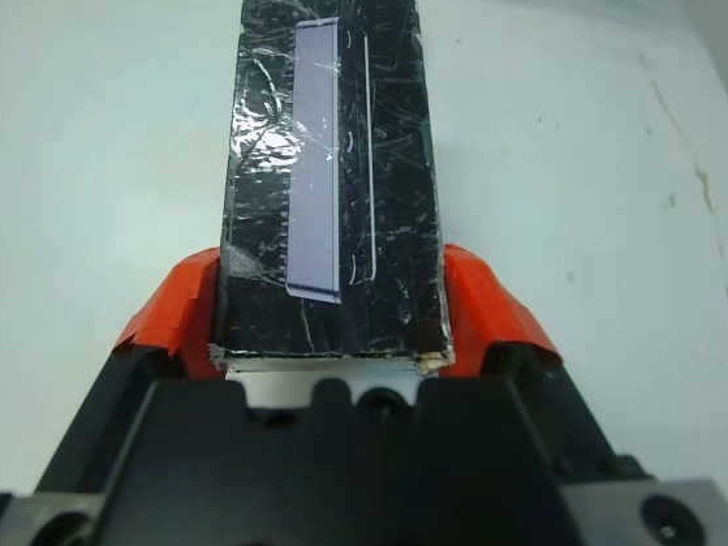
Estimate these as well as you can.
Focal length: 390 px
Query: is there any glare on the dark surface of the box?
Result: yes, some shiny glare
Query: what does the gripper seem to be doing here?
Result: gripping a worn black box
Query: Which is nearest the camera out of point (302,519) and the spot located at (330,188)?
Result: point (302,519)
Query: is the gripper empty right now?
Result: no, it's holding a box.
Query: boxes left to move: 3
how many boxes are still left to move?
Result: 3 boxes
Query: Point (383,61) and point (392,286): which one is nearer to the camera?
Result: point (392,286)
